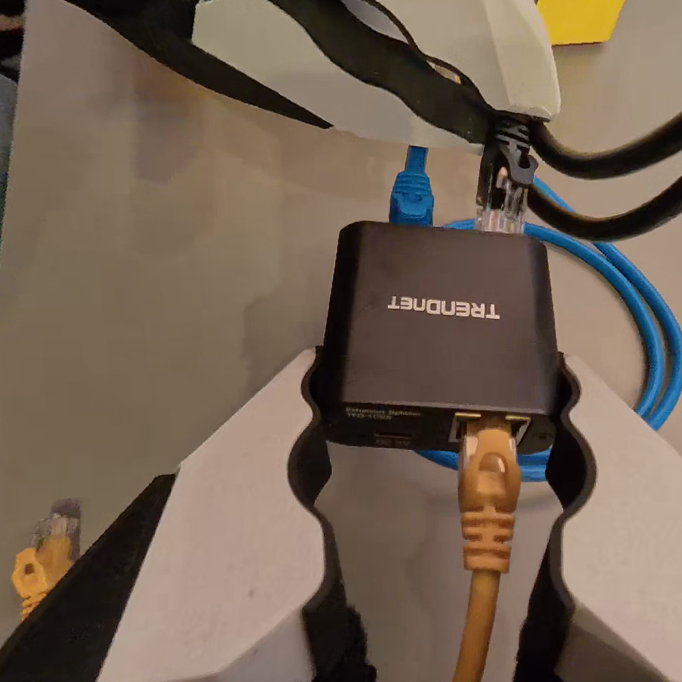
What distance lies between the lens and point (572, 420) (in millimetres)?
97

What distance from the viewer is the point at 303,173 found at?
31.8 centimetres

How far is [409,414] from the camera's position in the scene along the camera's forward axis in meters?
0.112

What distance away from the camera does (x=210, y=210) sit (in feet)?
1.009

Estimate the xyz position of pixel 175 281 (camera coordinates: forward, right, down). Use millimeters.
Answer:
(284, -73, -25)

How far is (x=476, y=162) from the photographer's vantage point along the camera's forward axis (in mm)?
312

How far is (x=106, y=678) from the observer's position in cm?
6.3

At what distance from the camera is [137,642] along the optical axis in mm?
67

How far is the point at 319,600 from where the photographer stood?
6.9 cm

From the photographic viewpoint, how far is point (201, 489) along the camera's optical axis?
9.1 centimetres
